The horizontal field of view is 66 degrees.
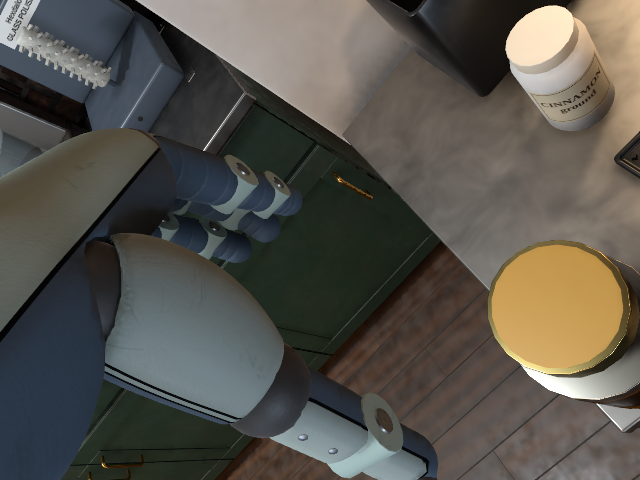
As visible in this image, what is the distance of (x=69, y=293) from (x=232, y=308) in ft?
0.09

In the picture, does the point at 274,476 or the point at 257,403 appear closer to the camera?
the point at 257,403

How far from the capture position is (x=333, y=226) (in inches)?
47.56

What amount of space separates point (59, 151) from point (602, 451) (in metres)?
1.34

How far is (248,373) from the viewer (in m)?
0.09

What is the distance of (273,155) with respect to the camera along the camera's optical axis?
1.00 m

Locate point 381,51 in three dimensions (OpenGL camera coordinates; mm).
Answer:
(91, 278, -730)

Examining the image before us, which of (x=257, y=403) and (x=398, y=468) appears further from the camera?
(x=398, y=468)

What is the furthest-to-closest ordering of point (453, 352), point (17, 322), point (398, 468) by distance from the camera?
1. point (453, 352)
2. point (398, 468)
3. point (17, 322)

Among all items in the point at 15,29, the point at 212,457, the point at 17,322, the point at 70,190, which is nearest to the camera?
the point at 17,322

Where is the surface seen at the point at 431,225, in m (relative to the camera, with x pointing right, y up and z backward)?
(0.136, 0.018, -0.601)

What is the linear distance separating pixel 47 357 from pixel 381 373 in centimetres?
157.9

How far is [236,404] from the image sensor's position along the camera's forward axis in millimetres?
87

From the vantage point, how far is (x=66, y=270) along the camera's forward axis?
0.07 meters

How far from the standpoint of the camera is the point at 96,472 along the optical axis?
1.43 metres

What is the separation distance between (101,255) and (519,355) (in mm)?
311

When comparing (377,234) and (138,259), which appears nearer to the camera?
(138,259)

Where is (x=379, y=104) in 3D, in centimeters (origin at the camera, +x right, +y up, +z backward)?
(8.7, 19.7, -71.9)

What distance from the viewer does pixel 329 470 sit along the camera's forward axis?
5.237 ft

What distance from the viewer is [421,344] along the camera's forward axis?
4.933 feet

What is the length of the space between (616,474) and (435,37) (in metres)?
1.08

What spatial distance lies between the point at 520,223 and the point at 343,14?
0.37 meters

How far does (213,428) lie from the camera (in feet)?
5.15
